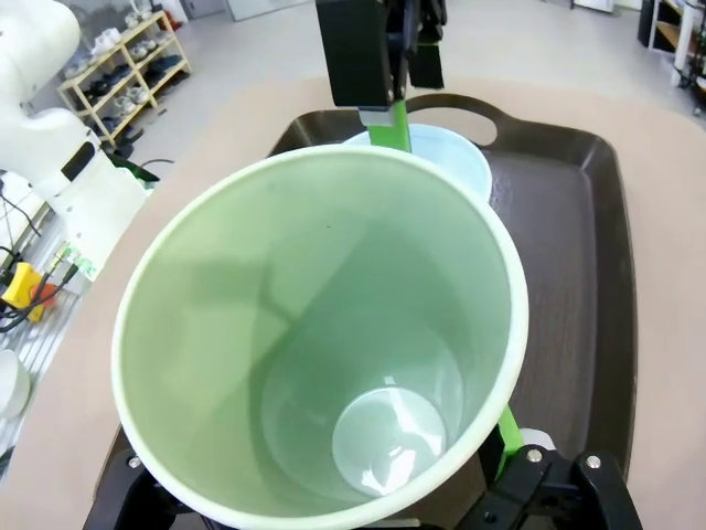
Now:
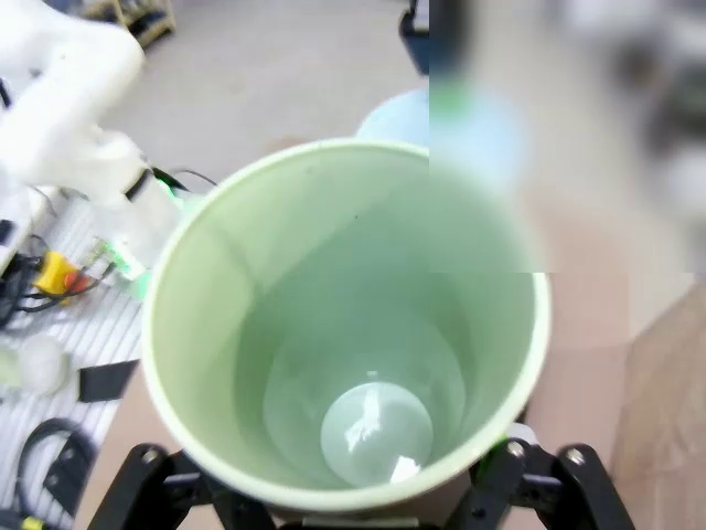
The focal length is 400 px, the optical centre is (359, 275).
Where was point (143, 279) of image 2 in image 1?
[107, 281]
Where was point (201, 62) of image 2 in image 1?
[217, 97]
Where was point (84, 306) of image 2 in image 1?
[54, 320]
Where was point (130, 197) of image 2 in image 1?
[70, 175]
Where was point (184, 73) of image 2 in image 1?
[202, 109]
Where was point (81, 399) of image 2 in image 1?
hidden
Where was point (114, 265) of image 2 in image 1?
[75, 268]
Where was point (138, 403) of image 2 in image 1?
[45, 408]
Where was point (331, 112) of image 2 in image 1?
hidden
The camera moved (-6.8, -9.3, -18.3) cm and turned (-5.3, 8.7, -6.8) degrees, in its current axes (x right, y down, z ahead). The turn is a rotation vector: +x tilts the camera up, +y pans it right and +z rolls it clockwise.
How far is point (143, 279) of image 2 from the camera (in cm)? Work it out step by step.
Match in image 1: (107, 281)
Lens distortion: too large to triangulate
Depth: about 63.2 cm
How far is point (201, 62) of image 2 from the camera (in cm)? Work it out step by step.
Match in image 1: (217, 97)
Lens distortion: too large to triangulate
Depth: about 225.8 cm
